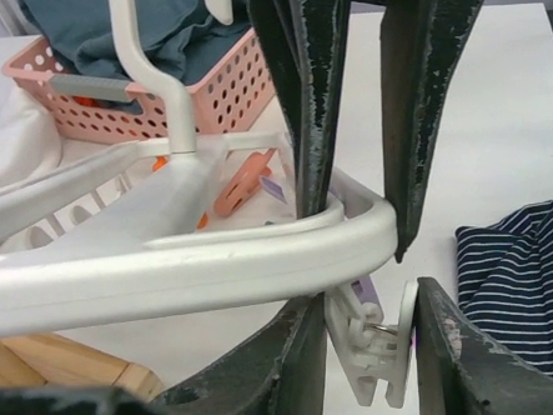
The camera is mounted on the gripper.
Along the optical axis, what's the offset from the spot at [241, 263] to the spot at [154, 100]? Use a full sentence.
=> The range offset of the spot at [154, 100] beyond the spot at [241, 263] is 36.0 centimetres.
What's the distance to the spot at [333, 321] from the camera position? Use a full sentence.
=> From where the picture was taken, the spot at [333, 321] is about 13.0 centimetres away.
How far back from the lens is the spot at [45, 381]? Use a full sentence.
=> The spot at [45, 381] lies at roughly 36.8 centimetres from the camera.
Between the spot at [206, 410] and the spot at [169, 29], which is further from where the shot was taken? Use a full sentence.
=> Seen from the camera, of the spot at [169, 29] and the spot at [206, 410] the further one is the spot at [169, 29].
